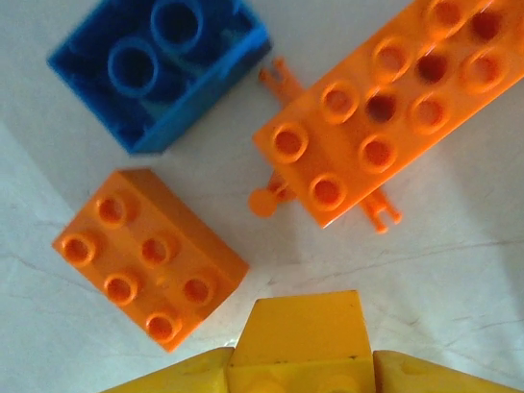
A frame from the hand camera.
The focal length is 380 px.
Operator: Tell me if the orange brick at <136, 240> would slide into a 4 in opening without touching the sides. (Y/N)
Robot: Y
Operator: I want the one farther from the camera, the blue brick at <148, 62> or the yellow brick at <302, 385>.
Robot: the blue brick
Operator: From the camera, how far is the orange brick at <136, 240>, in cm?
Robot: 11 cm
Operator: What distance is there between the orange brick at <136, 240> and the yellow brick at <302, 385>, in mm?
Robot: 62 mm
